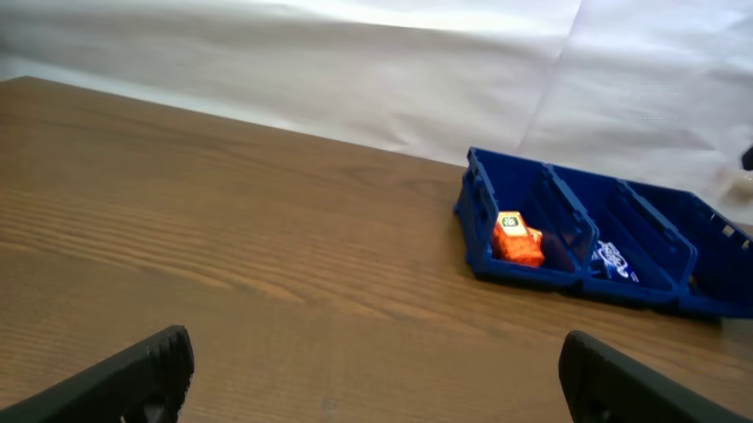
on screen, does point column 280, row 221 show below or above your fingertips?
Above.
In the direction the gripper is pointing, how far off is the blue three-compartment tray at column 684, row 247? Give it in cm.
26.0 centimetres.
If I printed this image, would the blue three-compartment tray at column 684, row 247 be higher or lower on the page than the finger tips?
Higher.
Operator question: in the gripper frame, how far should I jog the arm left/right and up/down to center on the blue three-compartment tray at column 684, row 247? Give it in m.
0.289 metres to the right, then 0.119 metres down.
